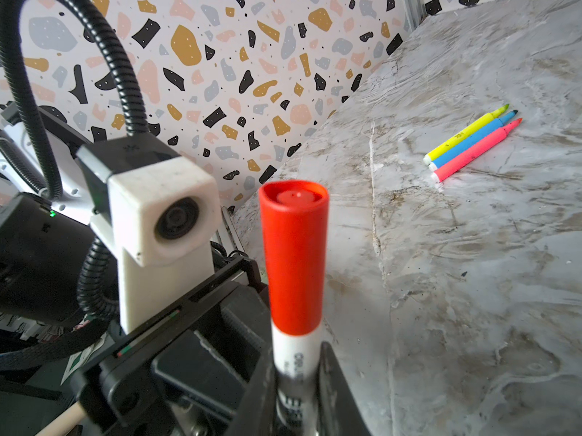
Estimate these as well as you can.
(1) Let me know the length of the red pen cap. Report lengths in millimetres.
Solution: 39
(2) Which is closer: the red pen cap, the yellow pen?
Solution: red pen cap
(3) open gripper how much for the red pen cap, in millimetres?
Solution: 14
